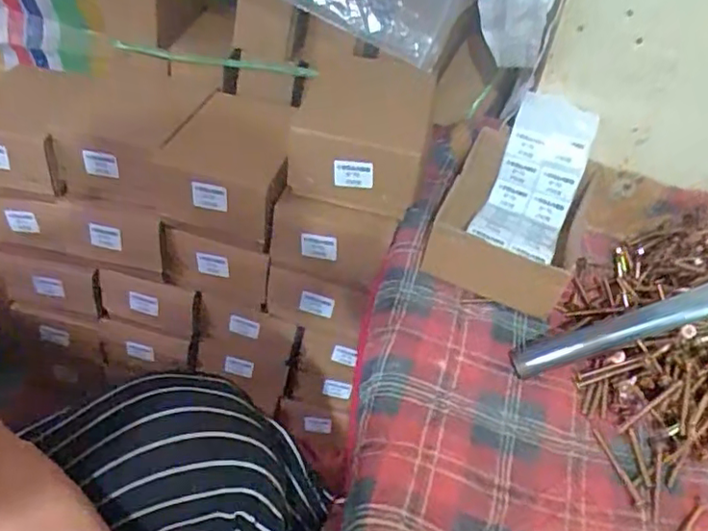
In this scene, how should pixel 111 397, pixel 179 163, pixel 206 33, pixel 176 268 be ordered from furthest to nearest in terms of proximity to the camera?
pixel 206 33
pixel 176 268
pixel 179 163
pixel 111 397

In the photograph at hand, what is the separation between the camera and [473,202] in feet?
2.370

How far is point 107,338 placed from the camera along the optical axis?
83.5cm

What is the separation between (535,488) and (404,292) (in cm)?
21.4

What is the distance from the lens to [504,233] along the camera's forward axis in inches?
23.83

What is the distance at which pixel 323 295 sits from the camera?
70.8 centimetres

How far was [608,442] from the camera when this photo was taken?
49.6cm

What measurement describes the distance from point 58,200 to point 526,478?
0.579 metres

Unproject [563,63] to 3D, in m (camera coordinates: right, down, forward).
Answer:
(0.229, -0.220, 0.656)

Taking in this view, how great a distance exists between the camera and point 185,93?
0.790 meters

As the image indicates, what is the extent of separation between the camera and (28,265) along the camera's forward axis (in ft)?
2.552

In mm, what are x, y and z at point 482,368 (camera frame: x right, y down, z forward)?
(113, 91, 526)

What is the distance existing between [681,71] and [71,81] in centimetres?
79.2

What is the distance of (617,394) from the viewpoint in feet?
1.727

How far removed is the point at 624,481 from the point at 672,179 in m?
0.411

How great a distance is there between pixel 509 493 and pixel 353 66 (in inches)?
20.76

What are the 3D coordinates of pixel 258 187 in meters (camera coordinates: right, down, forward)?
(-0.101, -0.083, 0.634)

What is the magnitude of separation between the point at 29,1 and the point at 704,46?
0.883 metres

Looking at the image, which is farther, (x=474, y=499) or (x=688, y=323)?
(x=688, y=323)

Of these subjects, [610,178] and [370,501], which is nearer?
[370,501]

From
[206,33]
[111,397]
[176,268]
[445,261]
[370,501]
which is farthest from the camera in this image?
[206,33]

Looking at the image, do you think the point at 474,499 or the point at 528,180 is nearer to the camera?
the point at 474,499

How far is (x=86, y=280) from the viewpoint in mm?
770
